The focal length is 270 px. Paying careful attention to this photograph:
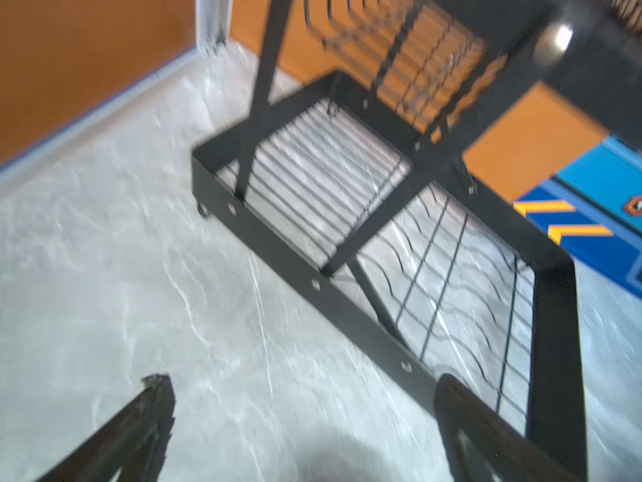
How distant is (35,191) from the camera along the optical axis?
0.753 feet

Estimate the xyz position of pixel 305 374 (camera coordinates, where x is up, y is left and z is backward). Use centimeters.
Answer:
(-11.5, 1.6, -24.8)

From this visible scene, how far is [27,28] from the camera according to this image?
231 mm

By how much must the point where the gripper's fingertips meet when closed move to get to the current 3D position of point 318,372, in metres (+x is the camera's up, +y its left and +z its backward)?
(-0.066, -0.003, -0.160)

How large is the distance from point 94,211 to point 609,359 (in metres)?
0.689

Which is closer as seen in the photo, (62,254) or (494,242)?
(62,254)

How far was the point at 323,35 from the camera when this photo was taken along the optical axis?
1.412 ft

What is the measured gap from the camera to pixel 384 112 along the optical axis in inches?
15.85

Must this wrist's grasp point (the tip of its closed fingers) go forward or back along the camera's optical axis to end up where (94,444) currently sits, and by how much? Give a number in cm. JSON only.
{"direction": "back", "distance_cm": 3.5}

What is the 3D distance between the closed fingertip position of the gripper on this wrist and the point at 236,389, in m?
0.157

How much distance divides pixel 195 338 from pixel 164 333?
0.024 meters

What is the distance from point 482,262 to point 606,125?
31.3 centimetres

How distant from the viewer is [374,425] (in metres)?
0.252

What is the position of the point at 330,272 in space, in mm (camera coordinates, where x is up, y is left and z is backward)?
(-24, -7, -223)

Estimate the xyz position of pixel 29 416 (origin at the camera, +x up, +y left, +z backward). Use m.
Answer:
(-0.109, 0.194, -0.169)

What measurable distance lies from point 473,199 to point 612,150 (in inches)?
8.62

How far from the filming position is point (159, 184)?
27.9 cm

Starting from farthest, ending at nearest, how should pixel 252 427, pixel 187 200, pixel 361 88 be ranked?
pixel 361 88 → pixel 187 200 → pixel 252 427

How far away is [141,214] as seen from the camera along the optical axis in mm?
258

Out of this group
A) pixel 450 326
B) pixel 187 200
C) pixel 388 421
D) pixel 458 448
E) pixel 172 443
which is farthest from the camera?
pixel 450 326

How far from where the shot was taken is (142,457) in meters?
0.075

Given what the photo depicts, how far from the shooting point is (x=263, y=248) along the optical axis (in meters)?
0.256

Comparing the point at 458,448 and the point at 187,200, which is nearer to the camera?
the point at 458,448

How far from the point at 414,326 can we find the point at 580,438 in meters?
0.149

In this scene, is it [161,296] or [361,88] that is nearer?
[161,296]

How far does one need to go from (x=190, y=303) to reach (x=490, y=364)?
320 millimetres

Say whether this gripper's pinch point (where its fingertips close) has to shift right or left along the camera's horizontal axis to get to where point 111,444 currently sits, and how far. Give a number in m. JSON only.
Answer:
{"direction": "left", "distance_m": 0.042}
